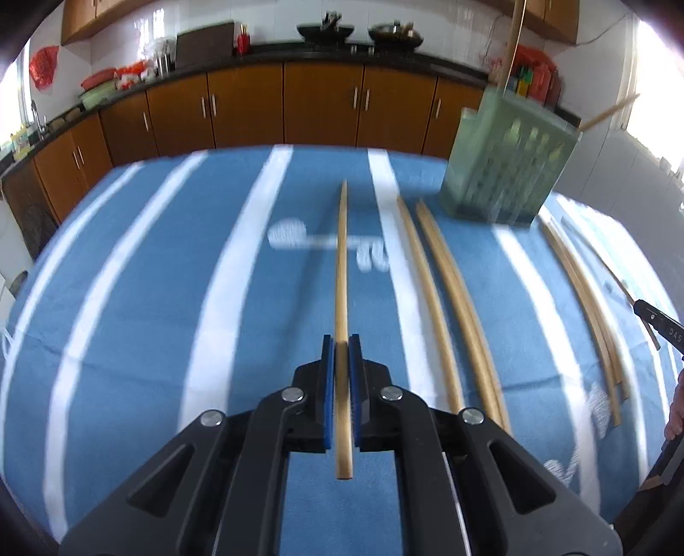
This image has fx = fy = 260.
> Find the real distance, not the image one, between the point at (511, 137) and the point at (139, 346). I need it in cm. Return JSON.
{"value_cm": 33.3}
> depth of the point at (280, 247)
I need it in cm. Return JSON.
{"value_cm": 20.1}
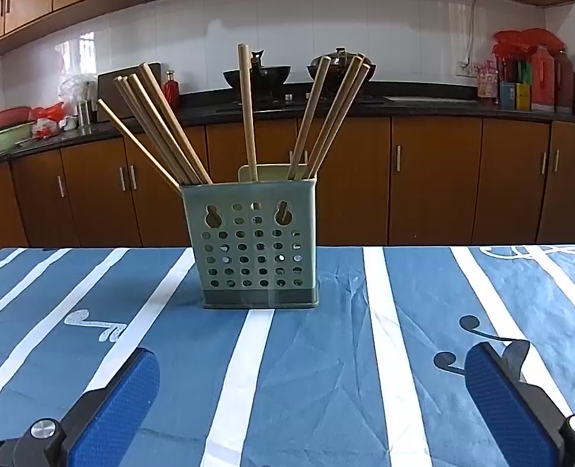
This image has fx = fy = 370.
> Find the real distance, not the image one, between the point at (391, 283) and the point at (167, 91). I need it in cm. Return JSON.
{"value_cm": 178.4}
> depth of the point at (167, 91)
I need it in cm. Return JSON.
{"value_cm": 180.4}
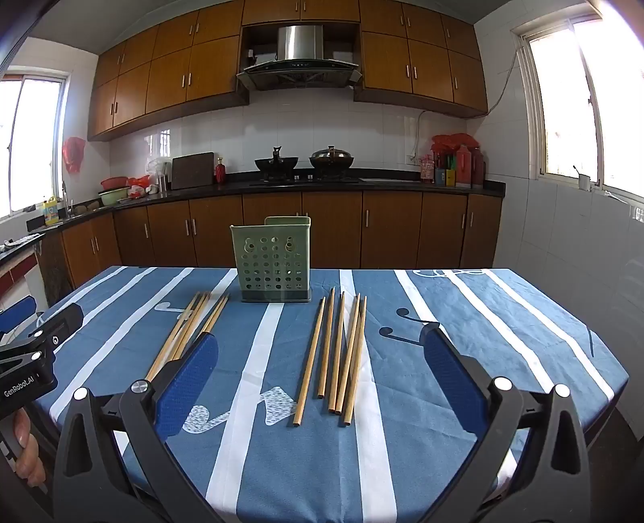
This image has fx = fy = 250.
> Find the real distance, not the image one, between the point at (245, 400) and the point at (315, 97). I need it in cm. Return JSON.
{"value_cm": 210.5}
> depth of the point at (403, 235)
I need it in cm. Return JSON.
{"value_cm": 157.2}
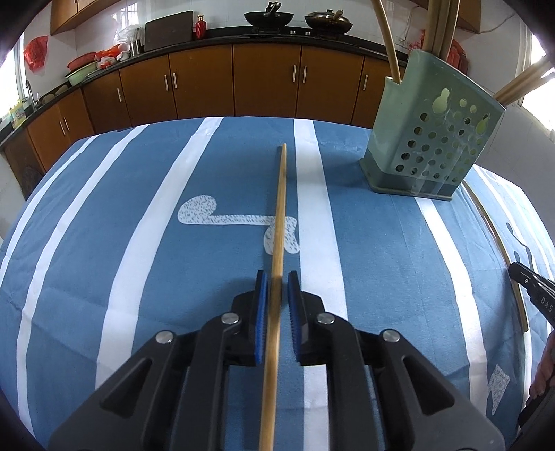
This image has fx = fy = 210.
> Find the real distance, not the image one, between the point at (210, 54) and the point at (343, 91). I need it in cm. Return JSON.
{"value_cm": 79.1}
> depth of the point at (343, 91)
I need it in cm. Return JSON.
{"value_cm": 103.8}
